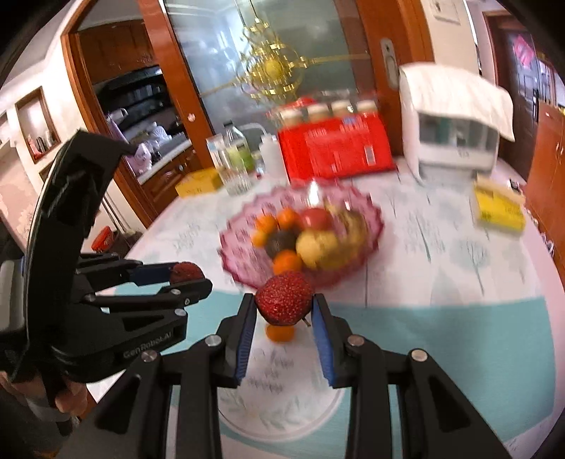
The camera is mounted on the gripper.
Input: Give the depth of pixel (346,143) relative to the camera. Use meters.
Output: 0.476m
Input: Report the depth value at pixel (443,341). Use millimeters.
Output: 211mm
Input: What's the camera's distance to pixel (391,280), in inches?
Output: 12.1in
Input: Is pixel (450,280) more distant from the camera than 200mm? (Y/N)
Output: Y
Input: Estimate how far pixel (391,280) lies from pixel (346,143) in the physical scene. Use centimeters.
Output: 34.8cm
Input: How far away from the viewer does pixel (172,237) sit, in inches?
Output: 22.1in
